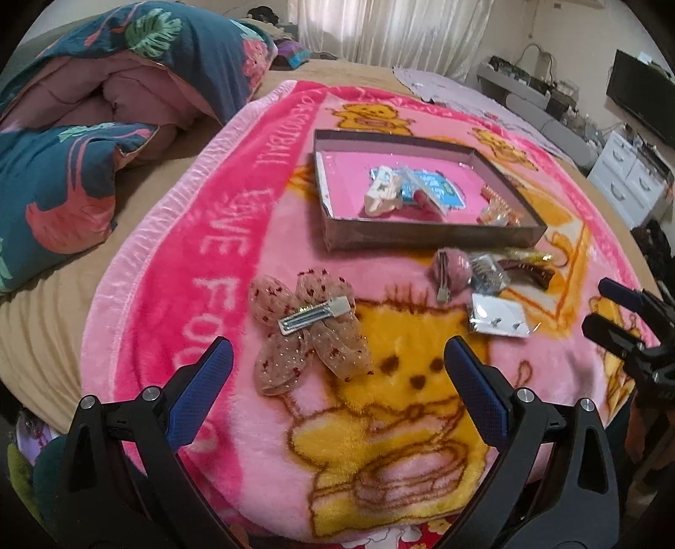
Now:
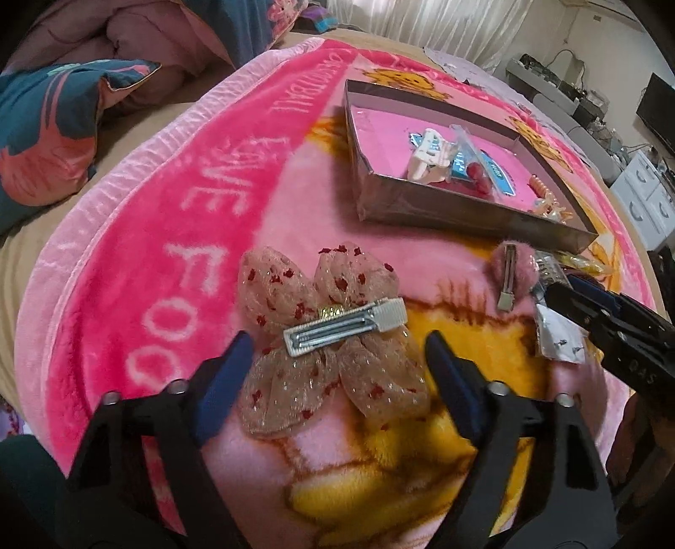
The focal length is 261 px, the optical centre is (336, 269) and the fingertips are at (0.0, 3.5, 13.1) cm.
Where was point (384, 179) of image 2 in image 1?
[339, 221]
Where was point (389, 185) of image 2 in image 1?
[343, 224]
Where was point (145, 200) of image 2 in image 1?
[170, 248]
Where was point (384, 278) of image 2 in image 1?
[338, 286]
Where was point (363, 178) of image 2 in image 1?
[325, 220]
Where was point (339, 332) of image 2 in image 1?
[310, 319]
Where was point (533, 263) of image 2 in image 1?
[463, 263]
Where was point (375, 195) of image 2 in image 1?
[335, 232]
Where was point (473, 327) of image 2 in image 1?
[415, 315]
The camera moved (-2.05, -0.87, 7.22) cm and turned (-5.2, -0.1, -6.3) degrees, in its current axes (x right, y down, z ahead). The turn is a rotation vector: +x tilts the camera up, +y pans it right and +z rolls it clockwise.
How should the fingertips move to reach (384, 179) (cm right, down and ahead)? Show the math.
Match in image 1: (339, 221)
Lens distortion: too large to triangulate
Estimated depth ≈ 14.6 cm
Right of the camera ≈ 2.8 cm
Down from the camera ≈ -5.3 cm
Offset = (right, down, depth) - fingertips = (2.8, -5.3, 14.6) - (0.0, 3.5, 13.1) = (2.8, -8.8, 1.5) cm
If I closed now, would that point be between the fingertips? no
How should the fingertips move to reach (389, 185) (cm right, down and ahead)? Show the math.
Match in image 1: (343, 224)
Lens distortion: too large to triangulate
Estimated depth ≈ 14.9 cm
Right of the camera ≈ 3.2 cm
Down from the camera ≈ -5.0 cm
Offset = (right, down, depth) - fingertips = (3.2, -5.0, 14.9) - (0.0, 3.5, 13.1) = (3.2, -8.5, 1.8) cm
If I closed now, would that point be between the fingertips? no
